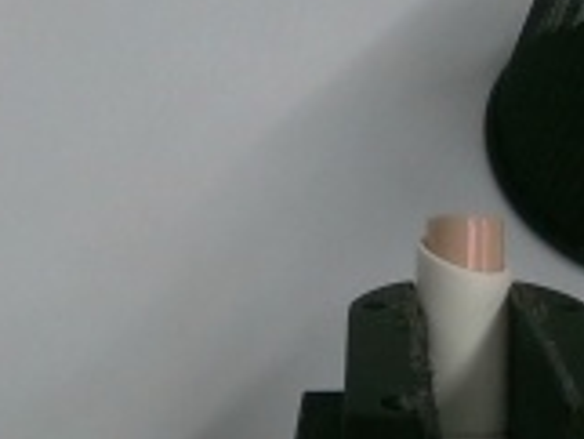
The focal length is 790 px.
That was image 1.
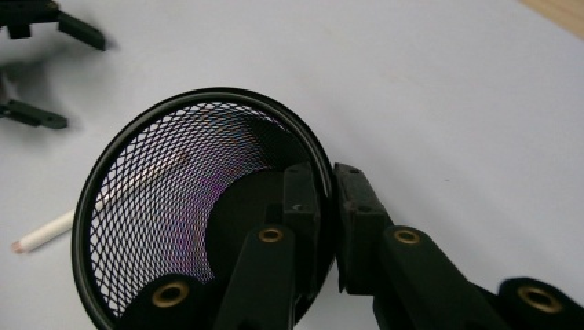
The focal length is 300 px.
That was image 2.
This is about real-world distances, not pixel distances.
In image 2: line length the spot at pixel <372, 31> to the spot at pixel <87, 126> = 28.3 cm
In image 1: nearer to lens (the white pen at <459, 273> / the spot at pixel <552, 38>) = The white pen at <459, 273>
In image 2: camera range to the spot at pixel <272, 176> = 18.6 cm
